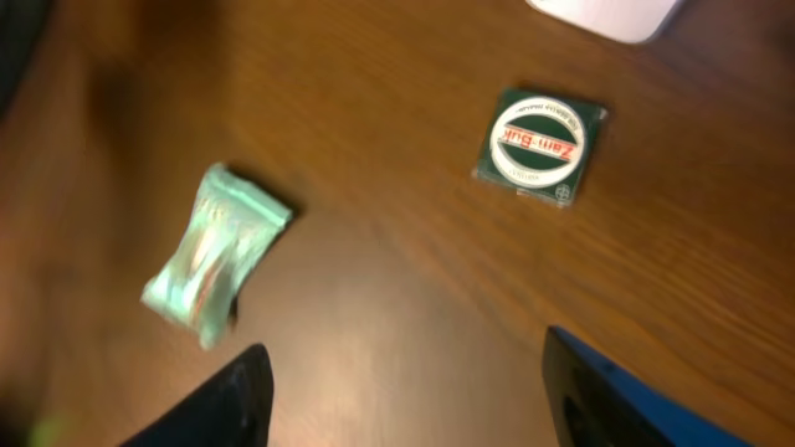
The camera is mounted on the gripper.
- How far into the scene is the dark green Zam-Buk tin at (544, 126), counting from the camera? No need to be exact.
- 25 cm.
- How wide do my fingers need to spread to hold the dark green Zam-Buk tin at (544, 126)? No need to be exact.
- Probably around 6 cm.
